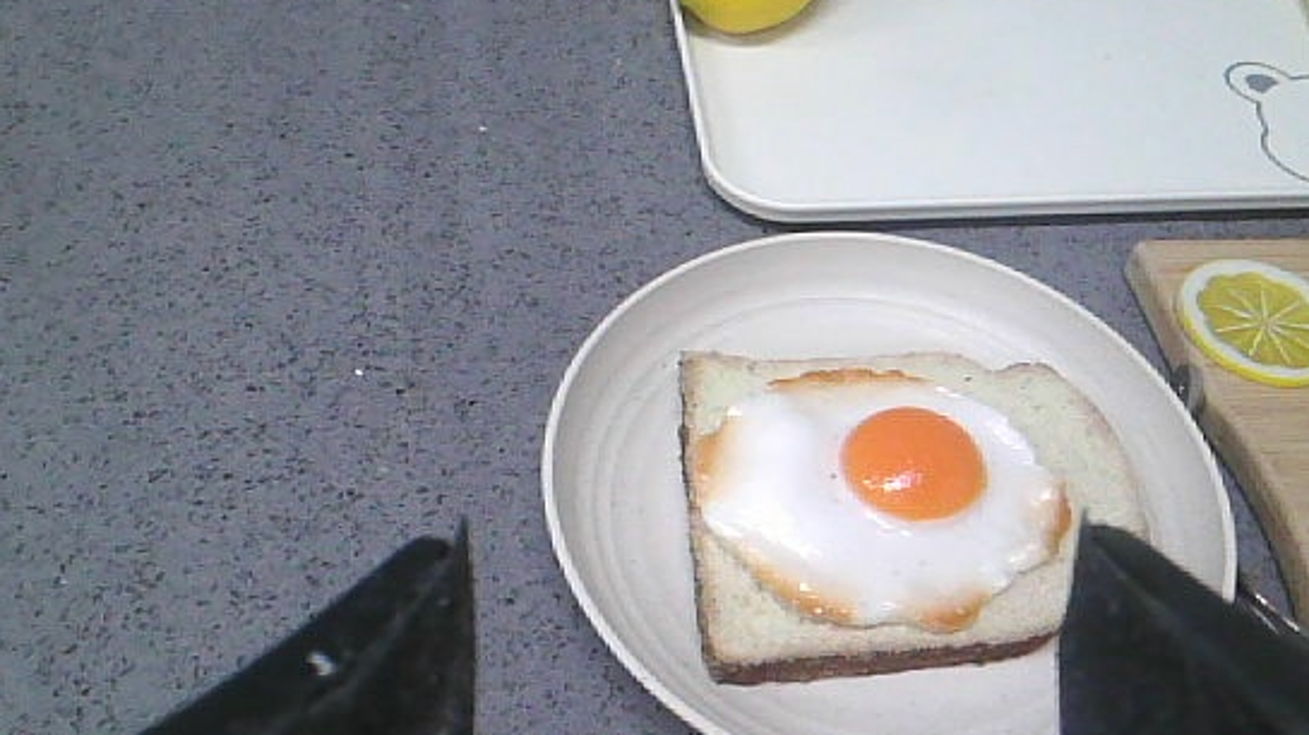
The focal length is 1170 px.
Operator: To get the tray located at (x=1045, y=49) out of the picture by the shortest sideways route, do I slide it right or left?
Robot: right
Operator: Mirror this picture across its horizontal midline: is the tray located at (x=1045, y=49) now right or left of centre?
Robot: right
